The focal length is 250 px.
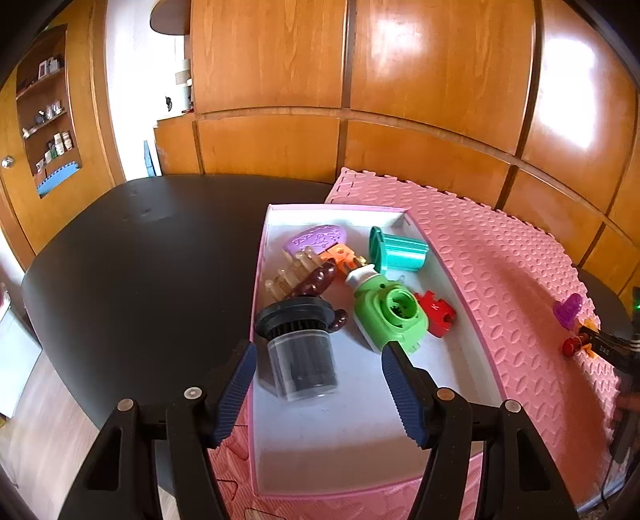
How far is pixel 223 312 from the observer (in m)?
0.24

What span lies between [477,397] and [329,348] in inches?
5.52

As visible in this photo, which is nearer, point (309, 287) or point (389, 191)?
point (309, 287)

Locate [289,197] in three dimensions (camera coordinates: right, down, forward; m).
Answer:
(-0.055, -0.154, 0.442)

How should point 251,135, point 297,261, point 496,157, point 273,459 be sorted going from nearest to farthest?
1. point 273,459
2. point 297,261
3. point 496,157
4. point 251,135

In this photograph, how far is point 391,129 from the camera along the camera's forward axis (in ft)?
1.33

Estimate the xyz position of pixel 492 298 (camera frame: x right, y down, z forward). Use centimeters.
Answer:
(21.6, 2.3, 25.0)

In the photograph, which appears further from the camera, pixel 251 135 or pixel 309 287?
pixel 251 135

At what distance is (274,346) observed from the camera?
0.15 metres

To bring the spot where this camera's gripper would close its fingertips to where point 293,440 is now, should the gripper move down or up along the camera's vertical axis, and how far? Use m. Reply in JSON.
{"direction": "down", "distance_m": 0.074}

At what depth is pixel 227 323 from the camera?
0.23 meters

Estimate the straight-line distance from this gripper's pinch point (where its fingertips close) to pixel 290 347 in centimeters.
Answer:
2.7

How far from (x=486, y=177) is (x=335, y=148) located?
13.14 inches

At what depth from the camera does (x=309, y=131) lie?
17.77 inches

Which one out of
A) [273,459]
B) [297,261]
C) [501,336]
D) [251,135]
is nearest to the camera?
[273,459]

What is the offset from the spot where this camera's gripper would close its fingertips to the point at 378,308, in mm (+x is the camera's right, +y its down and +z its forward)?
(44, -14, 45)

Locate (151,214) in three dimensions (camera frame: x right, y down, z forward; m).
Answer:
(-0.346, -0.136, 0.414)

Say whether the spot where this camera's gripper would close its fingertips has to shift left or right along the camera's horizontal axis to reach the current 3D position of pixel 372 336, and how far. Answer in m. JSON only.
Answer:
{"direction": "right", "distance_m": 0.041}

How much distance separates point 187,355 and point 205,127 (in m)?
0.56

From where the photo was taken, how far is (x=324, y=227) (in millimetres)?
264

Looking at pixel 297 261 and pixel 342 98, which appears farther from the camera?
pixel 342 98

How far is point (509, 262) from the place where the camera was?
0.995ft

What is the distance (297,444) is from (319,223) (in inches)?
9.78

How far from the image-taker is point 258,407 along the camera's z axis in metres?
0.15

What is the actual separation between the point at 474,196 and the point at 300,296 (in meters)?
0.49

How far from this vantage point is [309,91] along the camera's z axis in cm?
38.8

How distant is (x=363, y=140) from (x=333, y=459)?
1.679 ft
